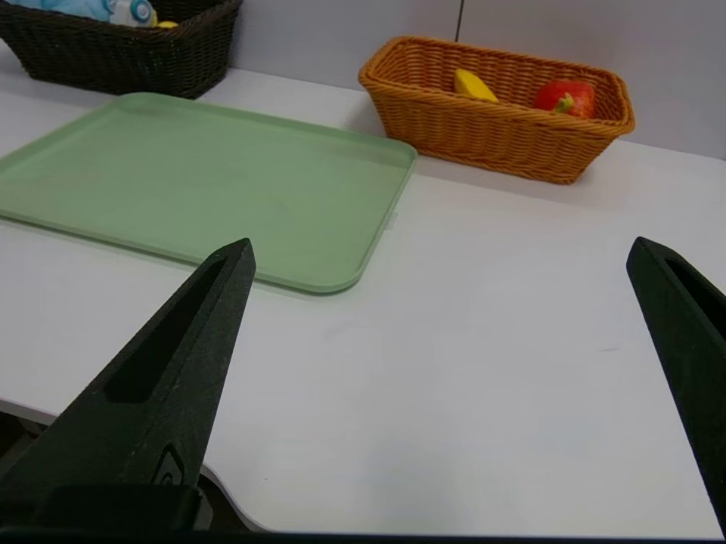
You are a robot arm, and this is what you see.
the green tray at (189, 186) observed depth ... 49.7 centimetres
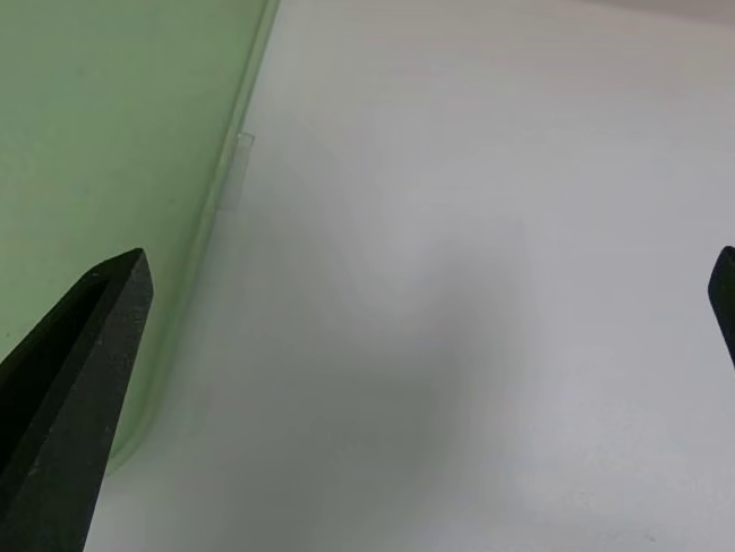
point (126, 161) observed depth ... 26.7 centimetres
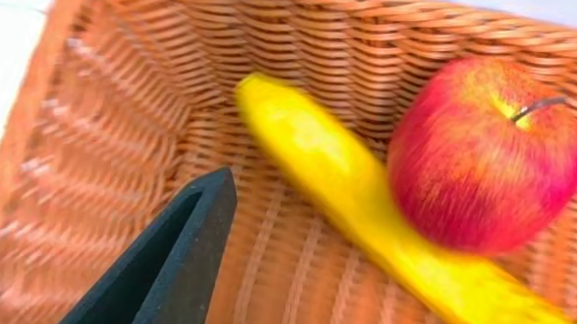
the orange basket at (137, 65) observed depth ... 28.5 centimetres
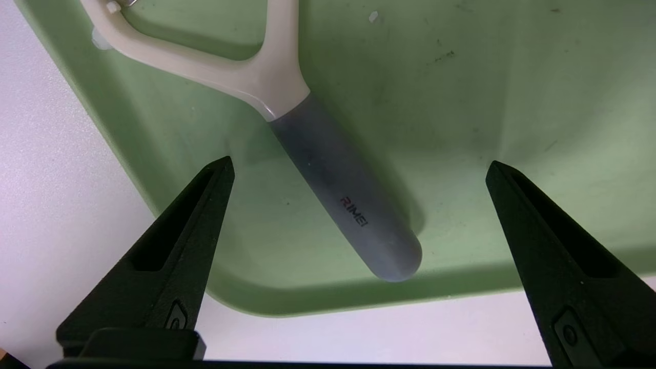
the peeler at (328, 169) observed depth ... 11.0 centimetres
